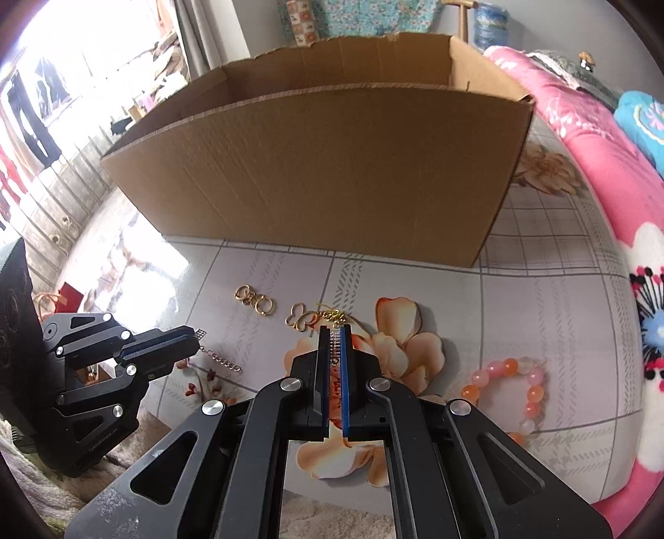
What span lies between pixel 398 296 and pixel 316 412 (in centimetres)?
11.7

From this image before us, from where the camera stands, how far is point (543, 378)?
0.111 meters

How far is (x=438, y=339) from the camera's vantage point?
0.492ft

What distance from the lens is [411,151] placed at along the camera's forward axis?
0.332 feet

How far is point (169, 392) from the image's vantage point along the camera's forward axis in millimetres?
159

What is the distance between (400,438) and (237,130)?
14.5 centimetres

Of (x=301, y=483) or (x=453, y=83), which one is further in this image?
(x=453, y=83)

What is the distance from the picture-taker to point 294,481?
0.117 metres

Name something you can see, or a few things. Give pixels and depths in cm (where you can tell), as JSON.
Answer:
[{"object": "floral tablecloth", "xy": [540, 315], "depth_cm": 13.4}, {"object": "open cardboard box", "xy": [316, 174], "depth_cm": 12.9}, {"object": "butterfly charm", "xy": [300, 316], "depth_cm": 17.9}, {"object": "linked gold rings", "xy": [255, 299]}, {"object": "thin gold chain", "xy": [221, 360]}, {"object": "pink bead bracelet", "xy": [508, 386]}]

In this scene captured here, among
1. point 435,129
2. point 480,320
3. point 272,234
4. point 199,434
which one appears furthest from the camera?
point 272,234

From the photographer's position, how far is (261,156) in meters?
0.123

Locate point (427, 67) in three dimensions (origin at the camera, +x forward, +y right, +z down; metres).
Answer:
(0.226, 0.109, -0.257)

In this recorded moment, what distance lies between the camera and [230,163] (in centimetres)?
13.2

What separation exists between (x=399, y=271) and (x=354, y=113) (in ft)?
0.394

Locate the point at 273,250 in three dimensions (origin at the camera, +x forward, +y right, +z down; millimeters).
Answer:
(216, -58, -20)

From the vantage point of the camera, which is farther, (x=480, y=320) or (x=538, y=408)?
(x=480, y=320)

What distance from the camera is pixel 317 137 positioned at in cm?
10.5

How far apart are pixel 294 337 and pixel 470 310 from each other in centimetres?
12.2
